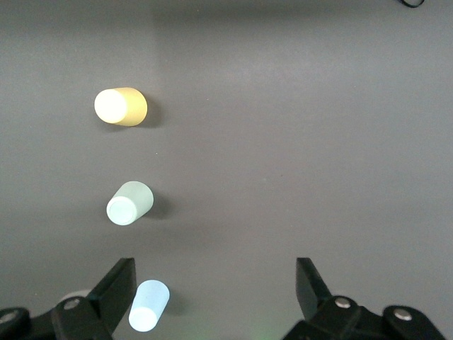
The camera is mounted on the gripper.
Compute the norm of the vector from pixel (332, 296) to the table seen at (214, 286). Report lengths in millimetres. 573 millimetres
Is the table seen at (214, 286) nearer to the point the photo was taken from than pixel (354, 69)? no
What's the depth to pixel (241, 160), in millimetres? 573 millimetres
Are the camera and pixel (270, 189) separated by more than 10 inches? yes
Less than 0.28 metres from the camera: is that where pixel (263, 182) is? no
